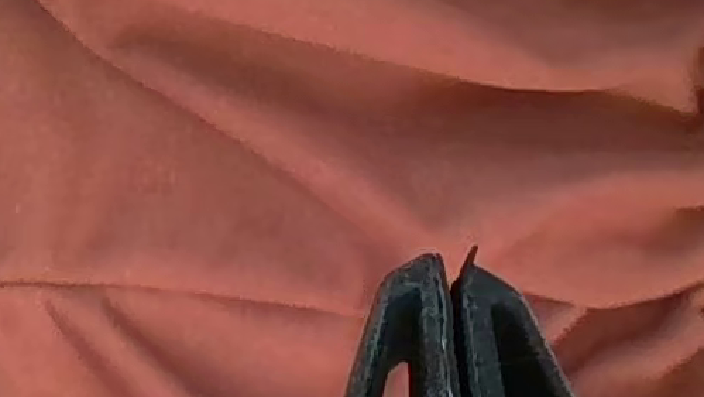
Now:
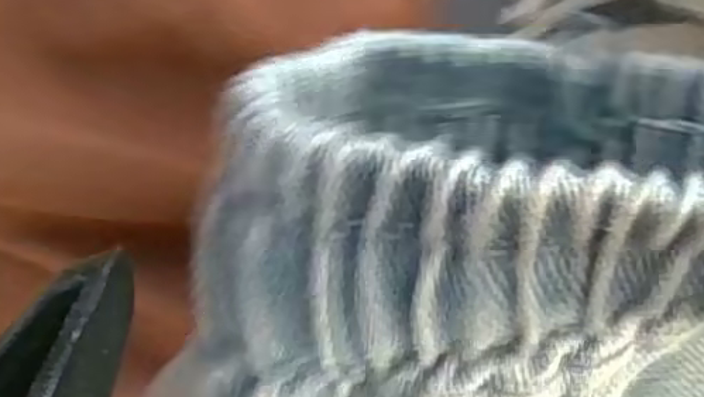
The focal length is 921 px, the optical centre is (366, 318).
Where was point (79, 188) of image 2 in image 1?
out of view
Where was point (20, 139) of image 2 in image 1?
out of view
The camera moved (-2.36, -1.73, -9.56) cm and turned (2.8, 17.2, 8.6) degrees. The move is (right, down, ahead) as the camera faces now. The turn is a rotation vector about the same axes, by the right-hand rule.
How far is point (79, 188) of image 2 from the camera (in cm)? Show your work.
Match in image 1: out of view, so can't triangulate
Estimated depth ≈ 29.9 cm
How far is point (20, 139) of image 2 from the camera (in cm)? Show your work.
Match in image 1: out of view, so can't triangulate
Estimated depth ≈ 28.4 cm
